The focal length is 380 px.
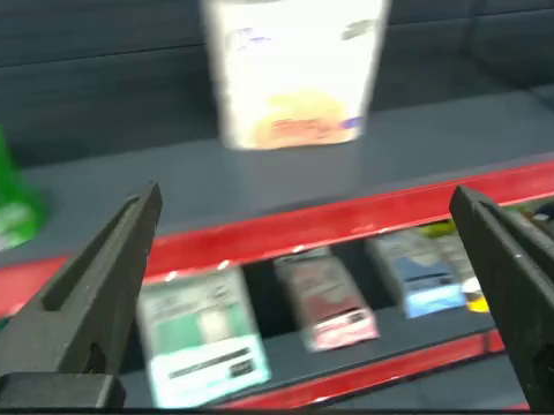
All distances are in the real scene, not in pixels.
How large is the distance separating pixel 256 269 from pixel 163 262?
0.457 m

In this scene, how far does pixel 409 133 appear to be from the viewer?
0.449 m

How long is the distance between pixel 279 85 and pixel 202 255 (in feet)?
0.607

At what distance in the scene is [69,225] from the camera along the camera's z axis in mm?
373

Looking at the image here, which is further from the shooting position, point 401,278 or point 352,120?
point 401,278

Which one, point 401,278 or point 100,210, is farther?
point 401,278

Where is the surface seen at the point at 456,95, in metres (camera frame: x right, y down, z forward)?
(0.246, -0.155, 0.521)

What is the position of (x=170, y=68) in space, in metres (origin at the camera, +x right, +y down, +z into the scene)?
(-0.160, -0.208, 0.571)

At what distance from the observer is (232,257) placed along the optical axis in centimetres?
38.5

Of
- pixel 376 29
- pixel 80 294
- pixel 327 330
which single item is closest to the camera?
pixel 80 294

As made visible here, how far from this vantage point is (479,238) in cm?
11.3

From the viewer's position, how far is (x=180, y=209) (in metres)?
0.377

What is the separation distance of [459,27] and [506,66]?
0.335 feet

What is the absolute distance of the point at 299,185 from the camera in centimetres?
38.7

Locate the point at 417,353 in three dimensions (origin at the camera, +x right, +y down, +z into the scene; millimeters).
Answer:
(255, 266, 686)

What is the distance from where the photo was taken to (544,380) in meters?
0.084

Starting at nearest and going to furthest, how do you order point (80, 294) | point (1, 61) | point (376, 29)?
1. point (80, 294)
2. point (376, 29)
3. point (1, 61)

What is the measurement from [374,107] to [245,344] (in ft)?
1.435

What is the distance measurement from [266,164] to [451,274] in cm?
52.3

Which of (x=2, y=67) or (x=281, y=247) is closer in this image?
(x=281, y=247)

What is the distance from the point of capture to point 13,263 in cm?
34.5

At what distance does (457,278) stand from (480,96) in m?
0.377

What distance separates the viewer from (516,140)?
43.0 cm
